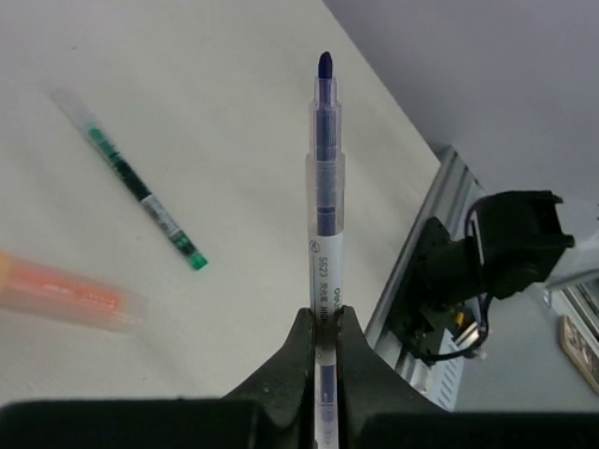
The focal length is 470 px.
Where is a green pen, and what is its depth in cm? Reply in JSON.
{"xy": [70, 106], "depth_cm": 30.0}
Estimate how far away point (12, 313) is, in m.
0.23
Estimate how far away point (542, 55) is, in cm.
62.0
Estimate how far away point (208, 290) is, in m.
0.32
